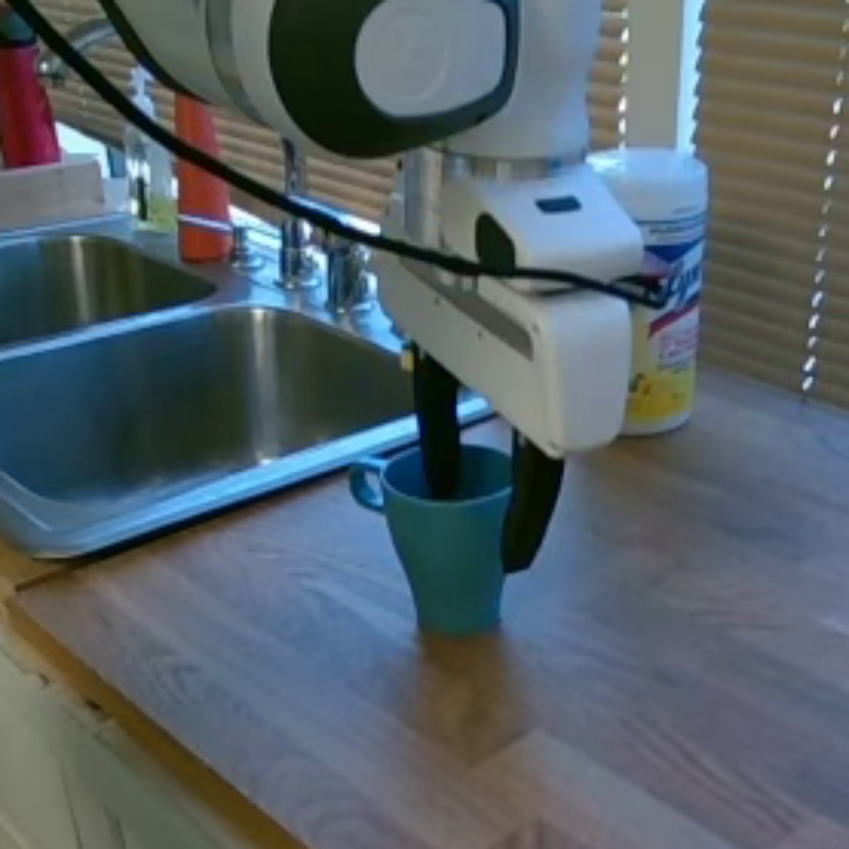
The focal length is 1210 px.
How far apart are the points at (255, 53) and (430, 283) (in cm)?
18.8
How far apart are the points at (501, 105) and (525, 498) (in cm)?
19.3
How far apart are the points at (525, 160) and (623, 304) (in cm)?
7.6
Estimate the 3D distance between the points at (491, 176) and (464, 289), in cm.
7.8
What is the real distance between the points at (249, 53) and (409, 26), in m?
0.06
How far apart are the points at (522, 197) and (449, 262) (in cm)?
6.0
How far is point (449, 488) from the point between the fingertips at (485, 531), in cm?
4.1
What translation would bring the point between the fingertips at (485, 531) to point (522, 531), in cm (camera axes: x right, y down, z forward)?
2.2, 0.4, -5.8
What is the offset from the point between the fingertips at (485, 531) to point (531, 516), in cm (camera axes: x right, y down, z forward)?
2.7, -0.4, -6.2
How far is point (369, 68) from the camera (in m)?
0.45
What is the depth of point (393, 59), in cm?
45.1
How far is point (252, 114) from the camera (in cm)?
49.0
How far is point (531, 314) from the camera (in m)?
0.53
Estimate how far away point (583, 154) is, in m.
0.55
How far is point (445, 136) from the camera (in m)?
0.49
